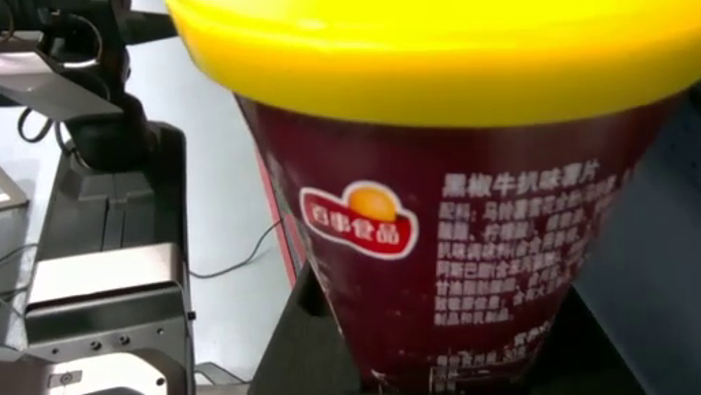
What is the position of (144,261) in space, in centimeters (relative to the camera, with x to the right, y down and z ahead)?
(-21.8, 6.9, 49.5)

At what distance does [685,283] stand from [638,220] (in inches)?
2.37

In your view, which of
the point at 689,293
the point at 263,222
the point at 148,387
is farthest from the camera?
the point at 263,222

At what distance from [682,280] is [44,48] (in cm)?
58.1

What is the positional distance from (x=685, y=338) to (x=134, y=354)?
0.472m

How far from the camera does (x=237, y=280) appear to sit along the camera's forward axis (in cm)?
128.2

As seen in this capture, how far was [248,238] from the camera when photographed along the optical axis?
136.7 centimetres

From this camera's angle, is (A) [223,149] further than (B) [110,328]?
Yes

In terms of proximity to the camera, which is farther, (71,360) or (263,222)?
(263,222)

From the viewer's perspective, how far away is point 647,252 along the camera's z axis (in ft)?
1.113

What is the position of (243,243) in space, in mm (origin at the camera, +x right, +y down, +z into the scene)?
(-310, 138, 1354)

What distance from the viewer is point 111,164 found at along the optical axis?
0.556 metres

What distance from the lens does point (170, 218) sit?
0.538 metres

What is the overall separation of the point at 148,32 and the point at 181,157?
0.199 metres

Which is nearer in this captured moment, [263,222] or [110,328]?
[110,328]

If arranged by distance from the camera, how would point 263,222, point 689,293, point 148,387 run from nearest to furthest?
point 689,293 → point 148,387 → point 263,222

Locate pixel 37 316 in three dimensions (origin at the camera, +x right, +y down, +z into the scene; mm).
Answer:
(-300, 115, 454)

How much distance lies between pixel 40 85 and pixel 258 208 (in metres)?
0.991

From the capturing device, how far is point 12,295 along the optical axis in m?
1.320

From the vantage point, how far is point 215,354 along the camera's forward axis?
1166 millimetres

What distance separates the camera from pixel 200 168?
5.178 feet

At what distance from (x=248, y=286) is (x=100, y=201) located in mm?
764

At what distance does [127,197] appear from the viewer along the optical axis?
54.9cm
